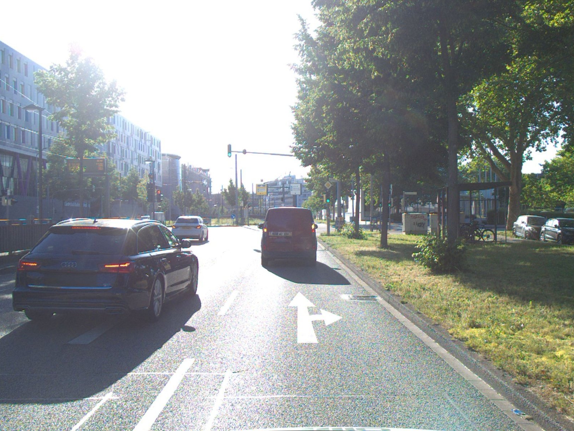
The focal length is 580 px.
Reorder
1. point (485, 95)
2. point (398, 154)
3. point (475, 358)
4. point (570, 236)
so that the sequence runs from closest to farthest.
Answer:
point (475, 358), point (398, 154), point (485, 95), point (570, 236)

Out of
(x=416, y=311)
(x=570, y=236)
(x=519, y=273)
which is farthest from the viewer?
(x=570, y=236)

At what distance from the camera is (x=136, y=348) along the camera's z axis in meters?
7.12

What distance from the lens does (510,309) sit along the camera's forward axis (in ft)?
28.6

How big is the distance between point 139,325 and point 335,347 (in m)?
2.55

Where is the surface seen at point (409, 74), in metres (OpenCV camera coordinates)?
(2.86, -3.15, 13.43)

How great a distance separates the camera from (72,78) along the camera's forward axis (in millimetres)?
23884

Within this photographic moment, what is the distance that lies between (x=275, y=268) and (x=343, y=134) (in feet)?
28.7

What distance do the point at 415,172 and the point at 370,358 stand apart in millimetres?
15875

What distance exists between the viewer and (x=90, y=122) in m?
22.8

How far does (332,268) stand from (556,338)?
39.9 feet

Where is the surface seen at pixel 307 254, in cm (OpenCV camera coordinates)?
(62, 110, 1734)

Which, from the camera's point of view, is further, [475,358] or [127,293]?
[127,293]

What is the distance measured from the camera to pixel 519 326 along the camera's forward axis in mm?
7413

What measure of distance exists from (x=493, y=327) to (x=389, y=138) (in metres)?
13.3

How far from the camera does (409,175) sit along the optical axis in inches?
862

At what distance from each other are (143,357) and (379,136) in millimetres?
14496

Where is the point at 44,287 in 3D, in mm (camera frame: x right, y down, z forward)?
(-2850, 807, 6973)

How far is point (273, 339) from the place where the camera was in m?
7.64

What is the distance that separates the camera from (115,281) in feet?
24.0

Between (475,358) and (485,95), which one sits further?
(485,95)

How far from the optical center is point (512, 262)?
52.9ft

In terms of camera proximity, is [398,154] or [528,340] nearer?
[528,340]
